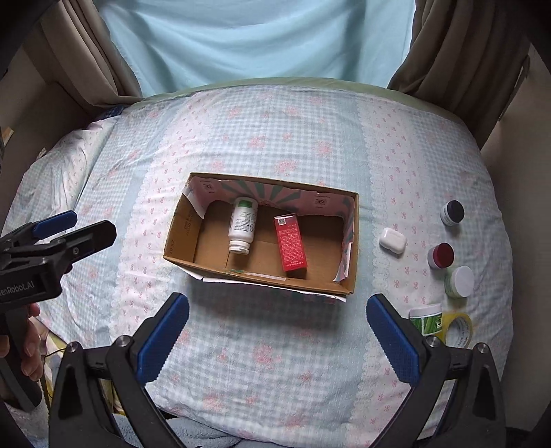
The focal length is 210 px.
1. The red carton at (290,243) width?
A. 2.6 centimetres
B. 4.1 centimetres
B
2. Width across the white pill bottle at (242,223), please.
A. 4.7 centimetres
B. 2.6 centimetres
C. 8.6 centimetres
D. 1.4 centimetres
A
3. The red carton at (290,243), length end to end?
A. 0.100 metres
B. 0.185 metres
A
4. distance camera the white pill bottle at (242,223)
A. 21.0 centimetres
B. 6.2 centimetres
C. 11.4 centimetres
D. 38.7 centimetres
D
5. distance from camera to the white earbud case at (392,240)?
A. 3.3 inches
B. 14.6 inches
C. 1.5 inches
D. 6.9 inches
B
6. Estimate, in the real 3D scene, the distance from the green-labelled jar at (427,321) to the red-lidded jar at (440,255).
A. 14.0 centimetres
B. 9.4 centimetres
A
